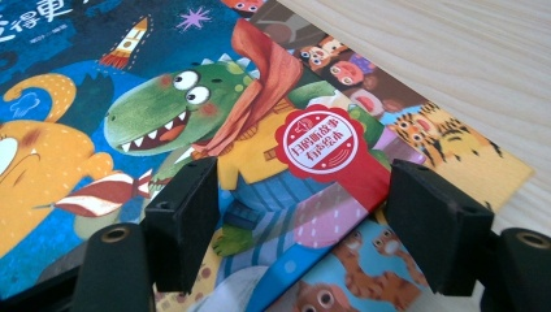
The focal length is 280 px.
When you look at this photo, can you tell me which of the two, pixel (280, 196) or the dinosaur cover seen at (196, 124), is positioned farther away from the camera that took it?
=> The dinosaur cover seen at (196, 124).
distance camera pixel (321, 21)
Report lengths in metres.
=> 0.219 m.
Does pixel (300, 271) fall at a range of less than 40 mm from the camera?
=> No.
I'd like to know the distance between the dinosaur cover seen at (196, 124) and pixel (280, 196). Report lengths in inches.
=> 1.9 in.
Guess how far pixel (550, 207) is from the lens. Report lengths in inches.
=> 5.2 in.
